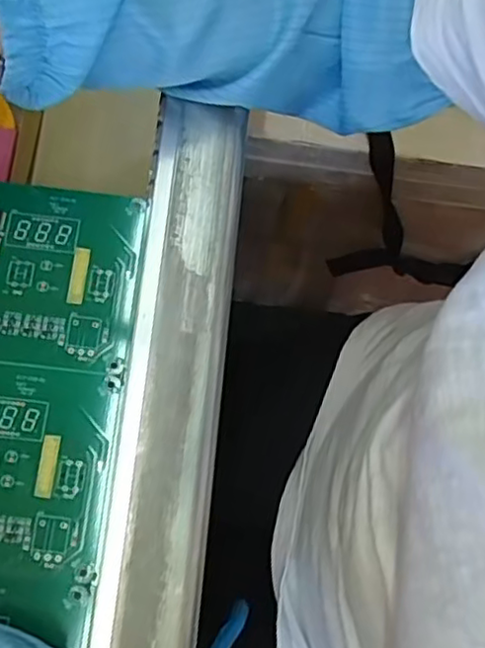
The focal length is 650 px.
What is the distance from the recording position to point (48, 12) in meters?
0.297

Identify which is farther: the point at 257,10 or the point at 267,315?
the point at 267,315

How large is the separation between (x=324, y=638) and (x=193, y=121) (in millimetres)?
335

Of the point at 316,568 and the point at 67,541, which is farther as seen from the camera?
the point at 316,568

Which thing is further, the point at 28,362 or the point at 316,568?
the point at 316,568

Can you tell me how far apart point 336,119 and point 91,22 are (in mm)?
178

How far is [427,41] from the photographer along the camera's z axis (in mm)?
328

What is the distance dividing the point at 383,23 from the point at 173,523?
27.8 cm

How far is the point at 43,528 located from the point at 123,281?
0.134 meters

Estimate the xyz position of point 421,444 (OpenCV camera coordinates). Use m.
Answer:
(0.085, 0.058, 0.318)

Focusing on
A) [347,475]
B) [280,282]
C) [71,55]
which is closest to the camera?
[71,55]

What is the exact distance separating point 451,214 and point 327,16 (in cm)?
43.3

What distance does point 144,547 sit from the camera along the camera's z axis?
12.04 inches

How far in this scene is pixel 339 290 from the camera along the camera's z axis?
1.034 meters

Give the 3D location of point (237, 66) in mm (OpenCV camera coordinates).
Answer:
(-3, -138, 345)

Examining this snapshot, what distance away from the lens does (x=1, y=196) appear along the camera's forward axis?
36.3 centimetres

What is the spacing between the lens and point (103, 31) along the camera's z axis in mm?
303

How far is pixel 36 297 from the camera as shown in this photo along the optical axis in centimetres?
34.7

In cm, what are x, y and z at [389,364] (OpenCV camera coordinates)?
(10.5, 3.0, 47.4)

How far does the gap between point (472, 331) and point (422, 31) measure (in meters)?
0.152

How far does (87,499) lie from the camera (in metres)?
0.321

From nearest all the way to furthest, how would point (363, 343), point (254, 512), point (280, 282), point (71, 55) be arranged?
point (71, 55)
point (363, 343)
point (254, 512)
point (280, 282)

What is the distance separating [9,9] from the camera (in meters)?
0.288
